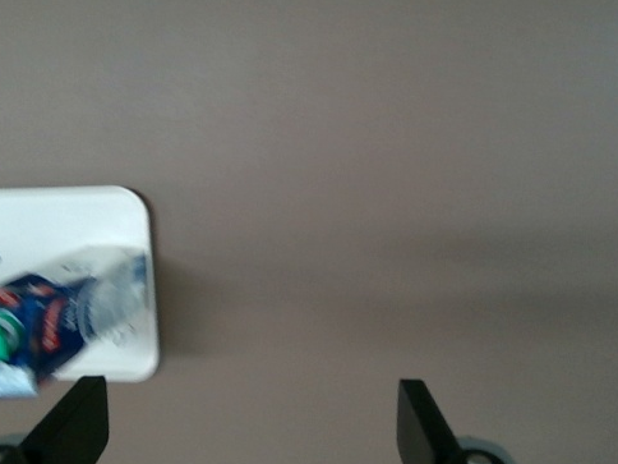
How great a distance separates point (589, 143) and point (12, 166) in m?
0.611

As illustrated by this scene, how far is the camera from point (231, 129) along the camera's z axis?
512mm

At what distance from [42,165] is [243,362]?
1.033 ft

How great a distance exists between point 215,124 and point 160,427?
14.00 inches

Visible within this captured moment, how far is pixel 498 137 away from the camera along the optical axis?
48.9 cm

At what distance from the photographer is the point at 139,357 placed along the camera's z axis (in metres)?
0.558

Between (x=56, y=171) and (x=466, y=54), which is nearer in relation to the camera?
(x=466, y=54)

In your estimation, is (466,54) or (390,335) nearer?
(466,54)

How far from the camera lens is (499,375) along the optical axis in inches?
20.81

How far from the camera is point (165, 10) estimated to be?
0.498 metres

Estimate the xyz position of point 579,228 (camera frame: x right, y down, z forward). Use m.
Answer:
(0.267, -0.004, 0.497)

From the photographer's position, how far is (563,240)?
50.0 centimetres

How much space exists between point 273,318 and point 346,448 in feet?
0.547

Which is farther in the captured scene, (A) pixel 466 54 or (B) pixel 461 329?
(B) pixel 461 329

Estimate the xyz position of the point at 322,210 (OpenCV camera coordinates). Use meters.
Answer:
(0.014, -0.023, 0.518)

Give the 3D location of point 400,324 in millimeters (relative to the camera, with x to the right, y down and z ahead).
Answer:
(96, 97, 530)

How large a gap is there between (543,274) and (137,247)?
427mm

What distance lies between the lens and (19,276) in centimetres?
42.5

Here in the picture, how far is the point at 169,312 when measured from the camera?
1.817 ft

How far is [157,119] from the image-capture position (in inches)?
20.39

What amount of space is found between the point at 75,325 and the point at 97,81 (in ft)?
0.856
